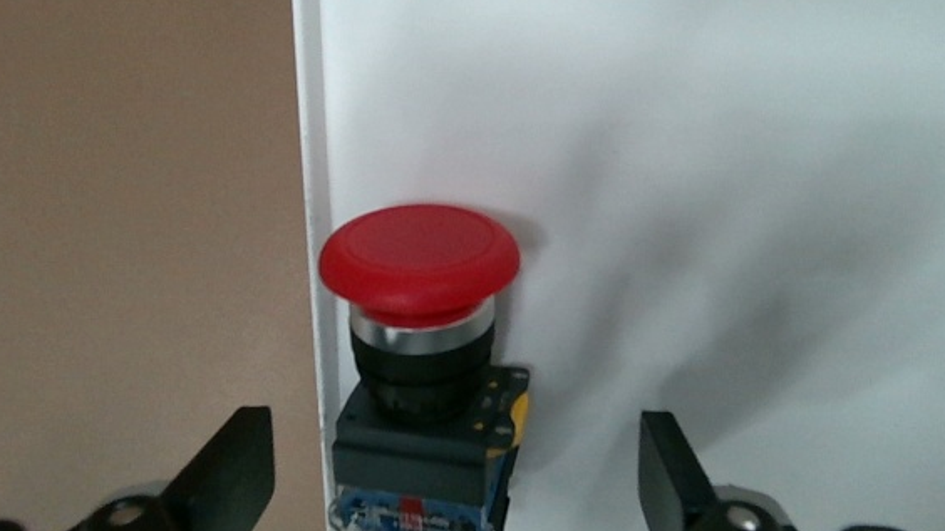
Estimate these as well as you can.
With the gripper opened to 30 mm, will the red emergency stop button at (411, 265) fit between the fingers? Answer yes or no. No.
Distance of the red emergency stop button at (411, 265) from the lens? 166 mm.
